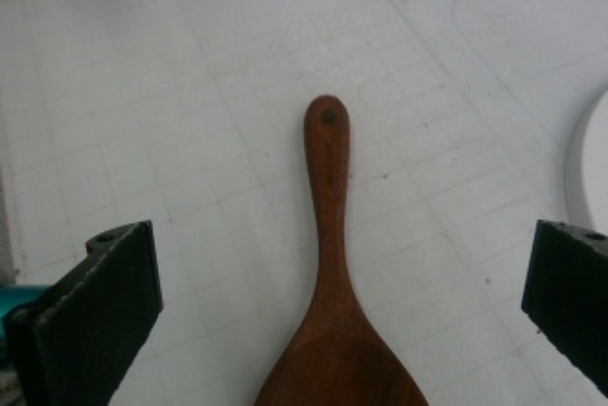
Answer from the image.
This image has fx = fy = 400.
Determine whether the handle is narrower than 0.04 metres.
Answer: yes
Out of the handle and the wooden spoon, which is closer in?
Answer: the wooden spoon
